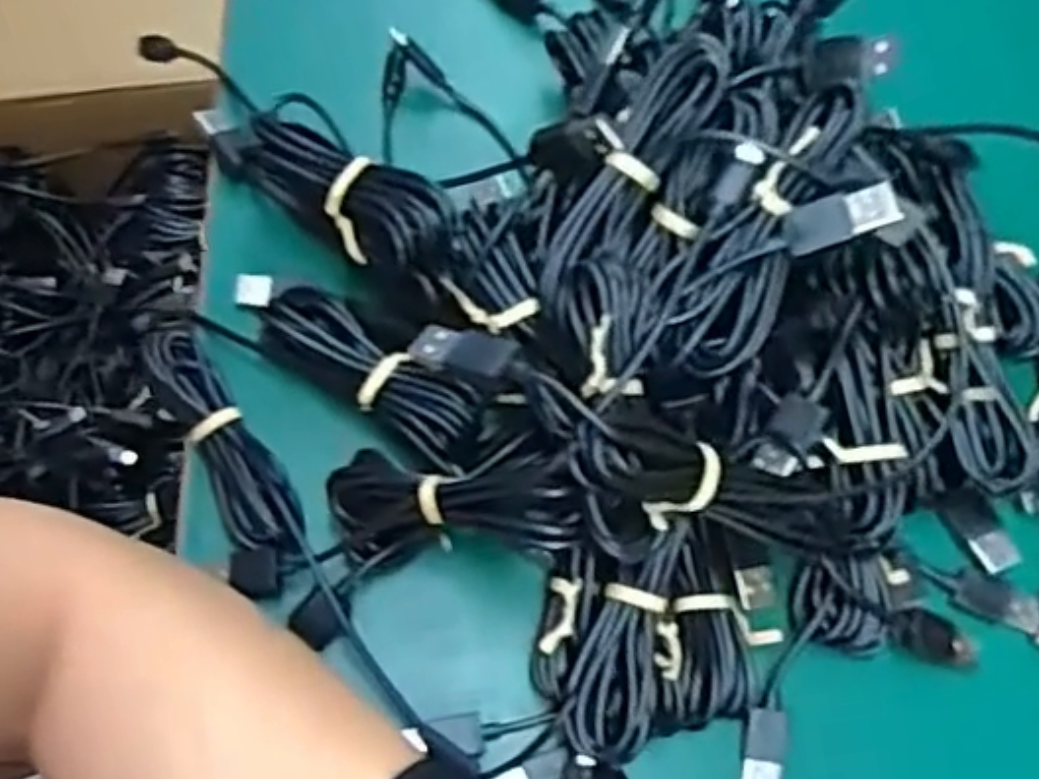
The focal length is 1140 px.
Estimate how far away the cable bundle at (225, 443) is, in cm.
40.0
